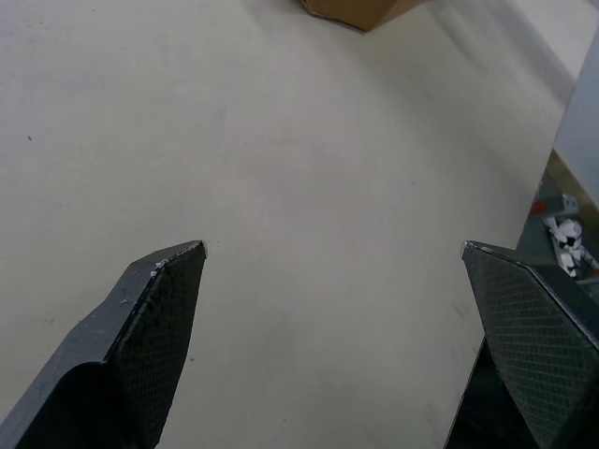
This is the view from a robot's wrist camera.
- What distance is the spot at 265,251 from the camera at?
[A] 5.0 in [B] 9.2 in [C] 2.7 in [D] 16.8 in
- A
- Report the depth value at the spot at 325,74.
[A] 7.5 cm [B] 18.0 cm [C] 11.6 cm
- B
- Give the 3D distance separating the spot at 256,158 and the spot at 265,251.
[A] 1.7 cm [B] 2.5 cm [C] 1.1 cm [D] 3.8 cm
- D
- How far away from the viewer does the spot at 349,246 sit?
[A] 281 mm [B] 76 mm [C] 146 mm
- C
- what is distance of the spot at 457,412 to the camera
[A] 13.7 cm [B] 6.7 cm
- A
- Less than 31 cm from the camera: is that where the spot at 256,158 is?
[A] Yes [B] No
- A
